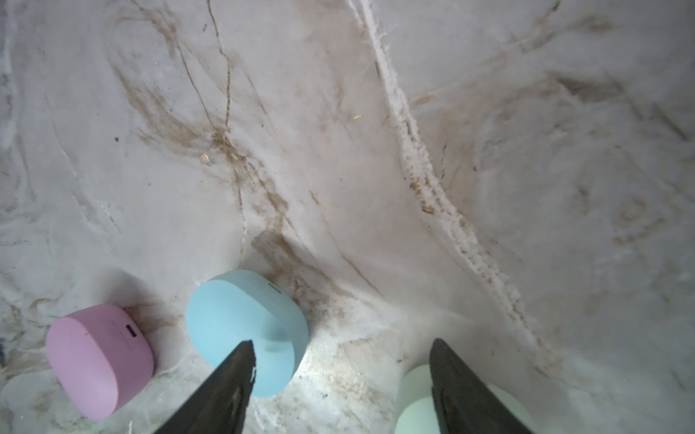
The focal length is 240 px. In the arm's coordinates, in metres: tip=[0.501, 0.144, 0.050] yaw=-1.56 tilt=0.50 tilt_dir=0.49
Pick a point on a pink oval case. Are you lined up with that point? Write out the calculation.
Pink oval case: pixel (97, 356)
Going straight down, the gripper lands at: (354, 319)
Error right in the image ≈ -0.136 m
Error up in the image ≈ -0.022 m
Image right, in the arm's axes = (cos(yaw), sin(yaw)) = (cos(-1.56), sin(-1.56)) = (0.011, -1.000)
Image up, in the arm's axes = (-sin(yaw), cos(yaw)) = (1.000, 0.011)
Move = error right × image right + error up × image up = -0.136 × (0.011, -1.000) + (-0.022) × (1.000, 0.011) = (-0.023, 0.136) m
New position = tip + move = (0.501, 0.144) + (-0.023, 0.136) = (0.478, 0.280) m
Length of the move = √((-0.023)² + 0.136²) = 0.138 m
Lined up (within 0.02 m)? 0.138 ≥ 0.02, so no
